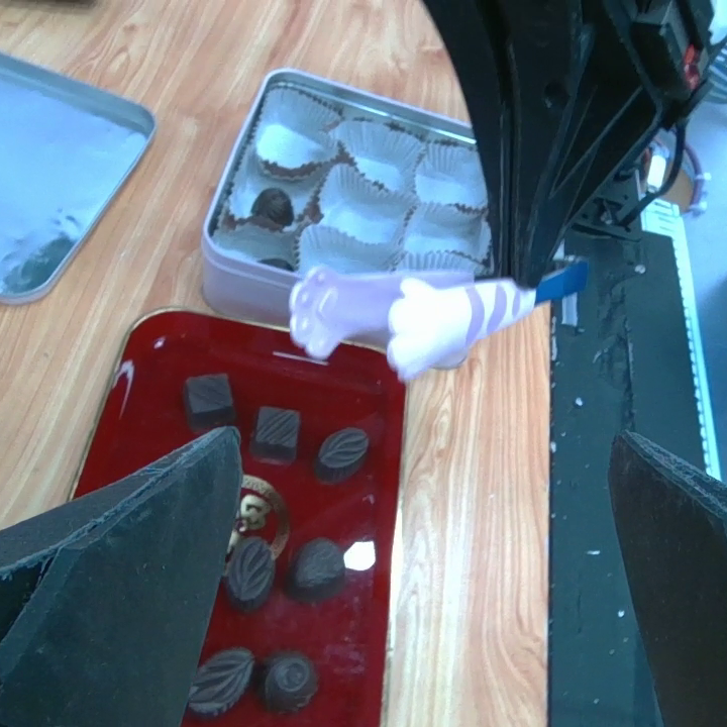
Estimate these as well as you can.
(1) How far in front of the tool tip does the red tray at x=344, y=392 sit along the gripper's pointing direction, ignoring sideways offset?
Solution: 0.170 m
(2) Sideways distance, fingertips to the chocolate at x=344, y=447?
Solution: 0.048 m to the left
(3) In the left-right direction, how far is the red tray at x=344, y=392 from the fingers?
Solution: 0.053 m to the left
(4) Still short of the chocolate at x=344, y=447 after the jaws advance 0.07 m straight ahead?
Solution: yes
